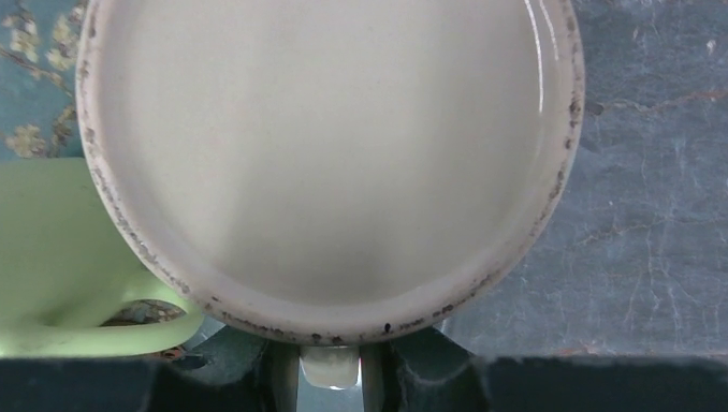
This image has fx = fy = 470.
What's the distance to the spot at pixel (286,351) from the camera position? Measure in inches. 3.1in
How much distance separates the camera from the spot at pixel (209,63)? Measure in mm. 67mm
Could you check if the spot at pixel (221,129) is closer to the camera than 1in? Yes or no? no
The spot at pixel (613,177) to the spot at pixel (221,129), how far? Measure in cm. 20.8cm
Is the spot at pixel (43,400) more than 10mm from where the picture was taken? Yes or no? yes
